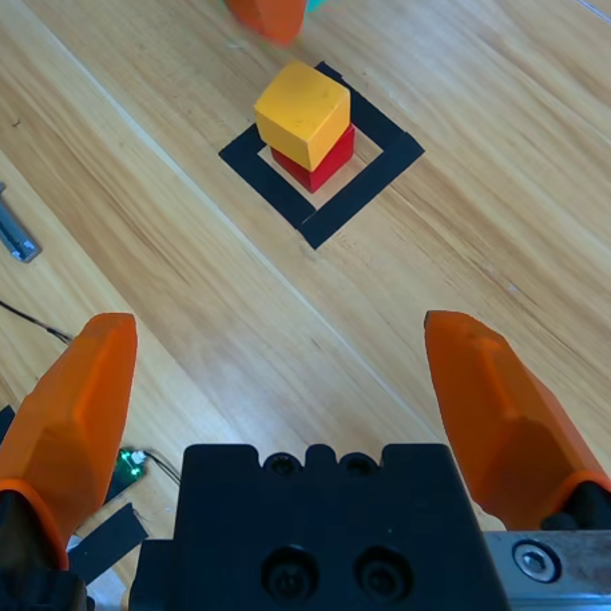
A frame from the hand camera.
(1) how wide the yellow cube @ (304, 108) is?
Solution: About 53 millimeters across.
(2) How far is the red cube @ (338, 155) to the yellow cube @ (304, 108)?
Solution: Close to 60 millimeters.
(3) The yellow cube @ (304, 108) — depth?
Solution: Looks like 291 millimeters.
